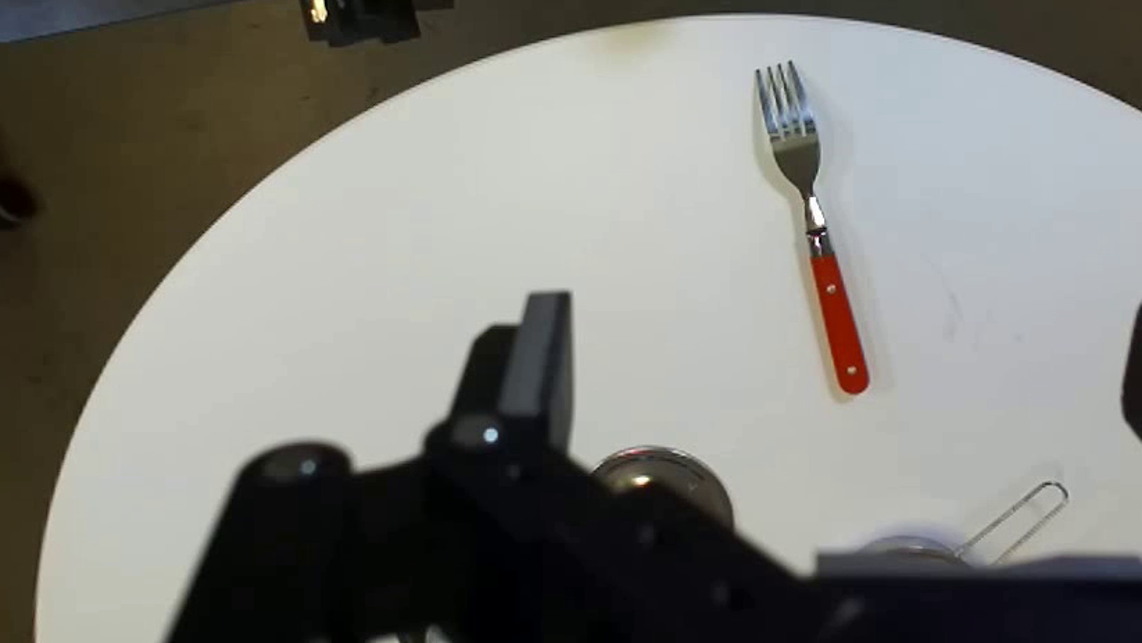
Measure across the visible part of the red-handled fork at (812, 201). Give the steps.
Actual size ≈ 18.9 cm
Opposite edges: (774, 67), (865, 388)
Size in pixels = √((865 − 774)² + (388 − 67)²) = 334 px
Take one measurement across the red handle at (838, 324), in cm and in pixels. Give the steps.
Actual size ≈ 8.5 cm
Opposite edges: (820, 255), (857, 393)
Size in pixels = √((857 − 820)² + (393 − 255)²) = 143 px
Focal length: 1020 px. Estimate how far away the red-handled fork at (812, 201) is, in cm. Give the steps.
Depth = focal length × actual size ÷ size in pixels = 1020 × 18.9 ÷ 334 = 57.7 cm
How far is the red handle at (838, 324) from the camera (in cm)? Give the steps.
Depth = focal length × actual size ÷ size in pixels = 1020 × 8.5 ÷ 143 = 60.6 cm
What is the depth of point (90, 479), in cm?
63.9
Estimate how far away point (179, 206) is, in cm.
141.6
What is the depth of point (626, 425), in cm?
60.8
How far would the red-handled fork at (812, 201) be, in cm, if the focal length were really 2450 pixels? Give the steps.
Depth = focal length × actual size ÷ size in pixels = 2450 × 18.9 ÷ 334 = 138.6 cm
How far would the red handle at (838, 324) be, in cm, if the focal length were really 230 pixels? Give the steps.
Depth = focal length × actual size ÷ size in pixels = 230 × 8.5 ÷ 143 = 13.7 cm
